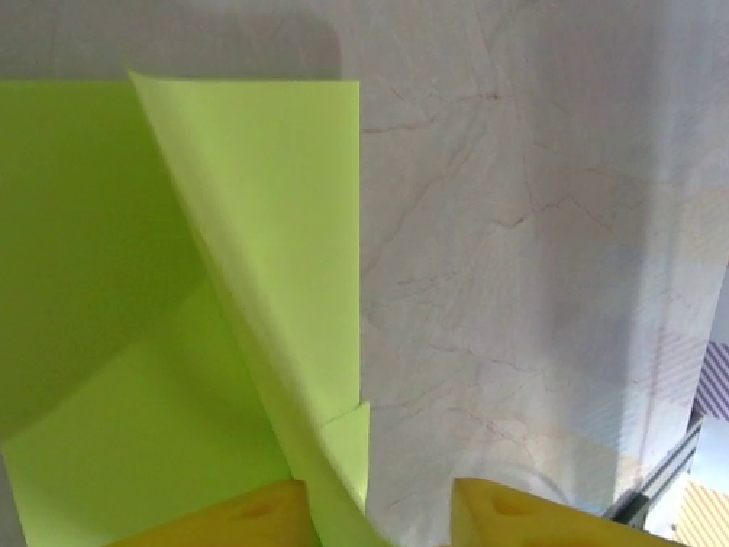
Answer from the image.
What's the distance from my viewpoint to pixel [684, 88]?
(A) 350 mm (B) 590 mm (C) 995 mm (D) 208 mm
A
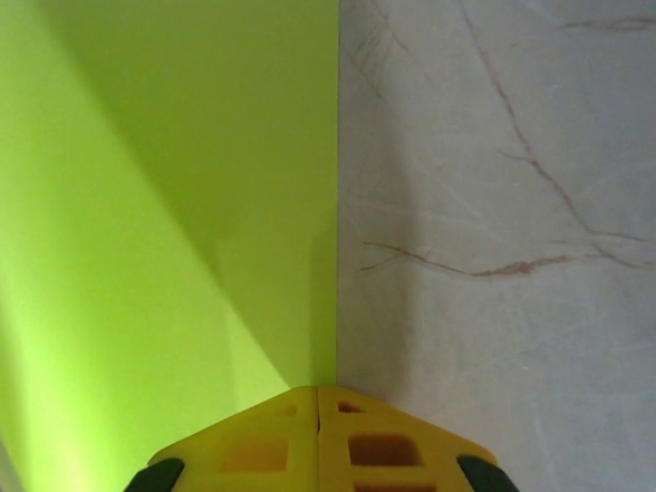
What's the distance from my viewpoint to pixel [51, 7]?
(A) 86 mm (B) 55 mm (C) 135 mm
A
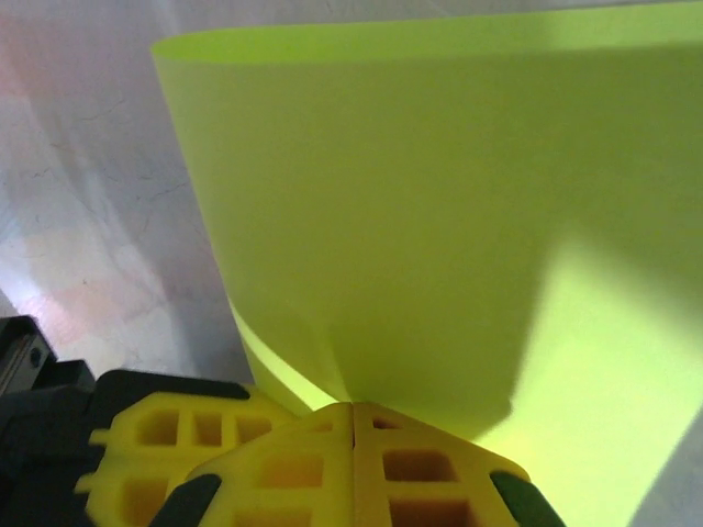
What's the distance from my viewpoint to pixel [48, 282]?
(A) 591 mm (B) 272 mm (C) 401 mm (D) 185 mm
B
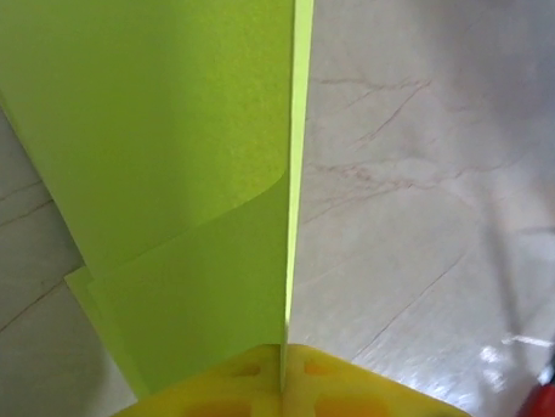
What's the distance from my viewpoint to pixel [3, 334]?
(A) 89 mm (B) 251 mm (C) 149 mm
A
